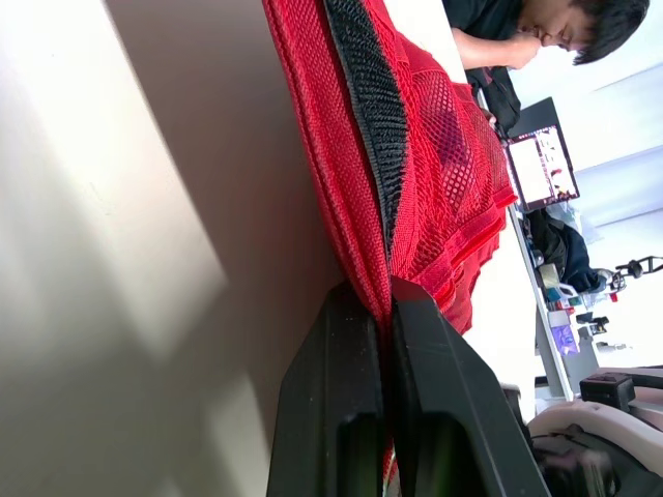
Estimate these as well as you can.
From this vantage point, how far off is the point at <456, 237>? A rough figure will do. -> 15 centimeters
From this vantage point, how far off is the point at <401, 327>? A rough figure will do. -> 7 centimeters
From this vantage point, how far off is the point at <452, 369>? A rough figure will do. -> 6 centimeters
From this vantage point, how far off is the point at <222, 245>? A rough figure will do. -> 9 centimeters
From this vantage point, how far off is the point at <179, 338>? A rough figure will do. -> 8 centimeters
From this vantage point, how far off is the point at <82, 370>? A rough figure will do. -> 7 centimeters
